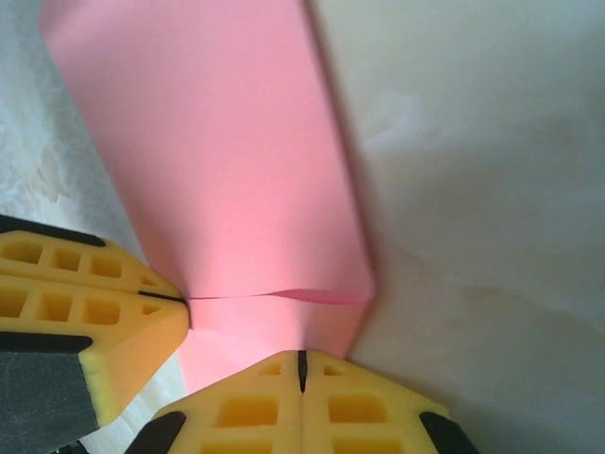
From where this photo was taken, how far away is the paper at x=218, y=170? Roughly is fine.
4 inches
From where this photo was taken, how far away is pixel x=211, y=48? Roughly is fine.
3 inches
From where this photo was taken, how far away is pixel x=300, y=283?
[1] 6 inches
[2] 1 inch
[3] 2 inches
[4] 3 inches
[4] 3 inches
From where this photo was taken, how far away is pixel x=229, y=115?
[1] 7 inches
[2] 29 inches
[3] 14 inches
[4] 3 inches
[4] 3 inches
